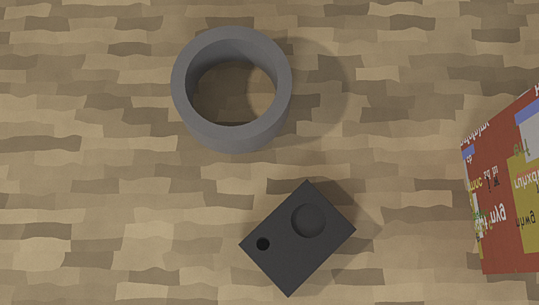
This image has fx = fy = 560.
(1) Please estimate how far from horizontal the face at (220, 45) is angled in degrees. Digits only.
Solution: 90
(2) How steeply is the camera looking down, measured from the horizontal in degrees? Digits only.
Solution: 77
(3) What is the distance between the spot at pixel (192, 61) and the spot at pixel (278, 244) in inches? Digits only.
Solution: 6.6
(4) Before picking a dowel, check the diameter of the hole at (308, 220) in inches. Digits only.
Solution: 1.1
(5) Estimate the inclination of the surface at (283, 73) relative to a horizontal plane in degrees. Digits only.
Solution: 0
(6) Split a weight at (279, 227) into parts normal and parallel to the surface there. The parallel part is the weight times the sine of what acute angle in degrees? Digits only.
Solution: 0
